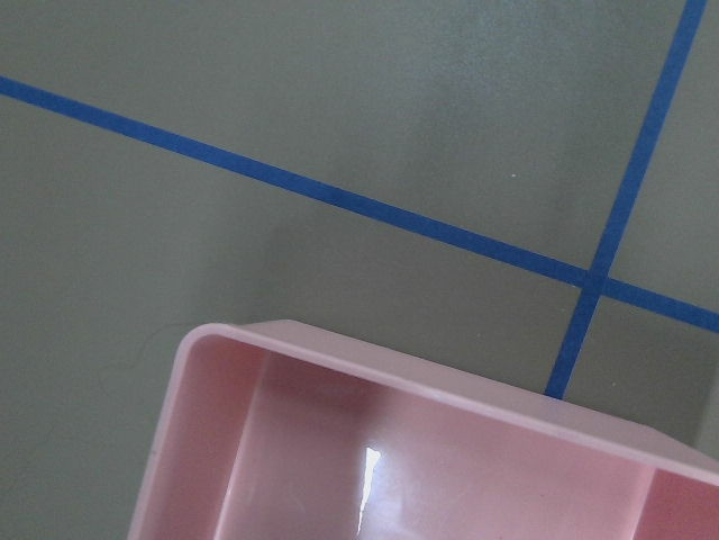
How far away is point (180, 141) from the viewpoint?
299mm

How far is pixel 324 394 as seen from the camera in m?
0.29

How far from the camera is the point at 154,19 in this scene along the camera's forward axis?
30.0 cm

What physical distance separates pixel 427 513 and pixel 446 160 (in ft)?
0.64

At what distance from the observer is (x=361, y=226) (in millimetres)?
292

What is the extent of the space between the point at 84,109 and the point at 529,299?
278mm

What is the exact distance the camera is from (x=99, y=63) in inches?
11.94

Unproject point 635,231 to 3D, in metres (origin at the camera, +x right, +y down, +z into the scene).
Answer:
(0.147, -0.020, 0.278)

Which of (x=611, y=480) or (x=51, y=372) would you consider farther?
(x=51, y=372)

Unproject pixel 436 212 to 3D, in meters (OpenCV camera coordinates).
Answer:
(0.042, -0.031, 0.287)

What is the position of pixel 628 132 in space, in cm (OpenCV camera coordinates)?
(14.3, -7.2, 27.6)

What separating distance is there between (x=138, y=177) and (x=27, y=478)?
19.6cm

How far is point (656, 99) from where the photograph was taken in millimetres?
275

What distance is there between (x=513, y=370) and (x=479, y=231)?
0.08 meters

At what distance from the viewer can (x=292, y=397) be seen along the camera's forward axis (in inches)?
11.59

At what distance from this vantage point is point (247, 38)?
0.966ft

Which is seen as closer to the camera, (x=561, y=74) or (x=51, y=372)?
(x=561, y=74)

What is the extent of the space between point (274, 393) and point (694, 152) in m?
0.26

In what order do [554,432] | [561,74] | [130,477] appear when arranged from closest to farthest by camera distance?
[554,432] → [561,74] → [130,477]

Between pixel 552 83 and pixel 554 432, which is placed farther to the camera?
pixel 552 83

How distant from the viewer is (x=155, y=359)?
305 mm

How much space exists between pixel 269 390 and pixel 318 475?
0.181 ft

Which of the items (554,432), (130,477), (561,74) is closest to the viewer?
(554,432)
